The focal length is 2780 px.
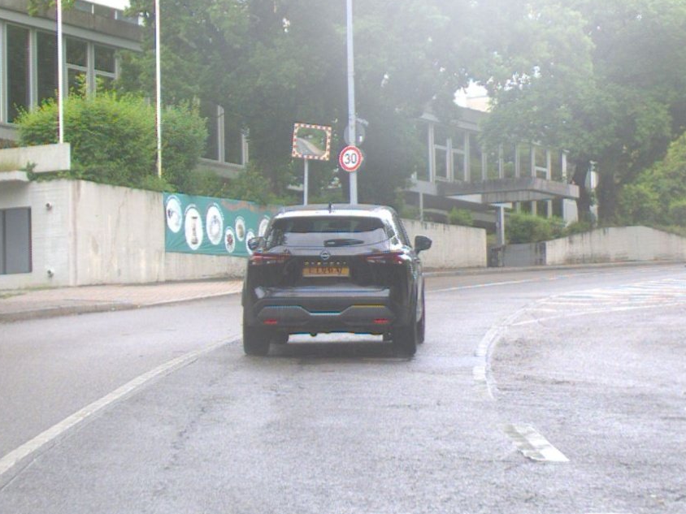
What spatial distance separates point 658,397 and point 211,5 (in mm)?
54826

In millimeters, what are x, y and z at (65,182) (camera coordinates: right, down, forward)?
(-6381, -1705, 63973)

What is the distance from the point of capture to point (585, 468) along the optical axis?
1648 cm

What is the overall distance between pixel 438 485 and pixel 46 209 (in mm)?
49289

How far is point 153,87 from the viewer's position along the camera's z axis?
7483 centimetres

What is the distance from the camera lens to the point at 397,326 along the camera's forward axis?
27899 mm

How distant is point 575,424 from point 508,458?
2.90 meters

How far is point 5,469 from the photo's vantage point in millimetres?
16299

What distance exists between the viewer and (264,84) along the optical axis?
242ft

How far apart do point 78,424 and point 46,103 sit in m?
46.1

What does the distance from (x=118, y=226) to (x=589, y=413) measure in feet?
144

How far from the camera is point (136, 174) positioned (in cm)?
6513

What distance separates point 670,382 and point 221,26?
48.2 meters

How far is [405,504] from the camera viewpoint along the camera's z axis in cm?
1449

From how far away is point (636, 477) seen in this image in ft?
52.0

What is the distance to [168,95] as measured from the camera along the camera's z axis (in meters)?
68.4

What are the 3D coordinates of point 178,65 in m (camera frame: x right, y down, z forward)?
(-4.27, -4.93, 72.12)

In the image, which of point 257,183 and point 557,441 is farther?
point 257,183

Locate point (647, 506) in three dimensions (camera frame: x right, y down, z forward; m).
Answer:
(1.56, 1.27, 14.32)
